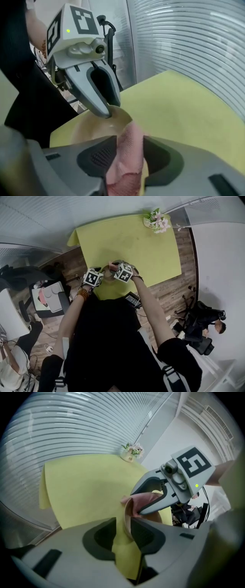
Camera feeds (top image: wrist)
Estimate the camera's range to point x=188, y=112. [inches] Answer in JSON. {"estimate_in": 5.1}
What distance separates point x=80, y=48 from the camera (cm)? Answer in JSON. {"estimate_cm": 8.4}
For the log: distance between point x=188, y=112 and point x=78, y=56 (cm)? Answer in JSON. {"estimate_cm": 26.5}
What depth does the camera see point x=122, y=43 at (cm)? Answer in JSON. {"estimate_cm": 55.7}
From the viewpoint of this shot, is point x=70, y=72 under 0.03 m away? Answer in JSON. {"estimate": false}
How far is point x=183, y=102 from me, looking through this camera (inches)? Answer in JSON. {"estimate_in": 6.1}
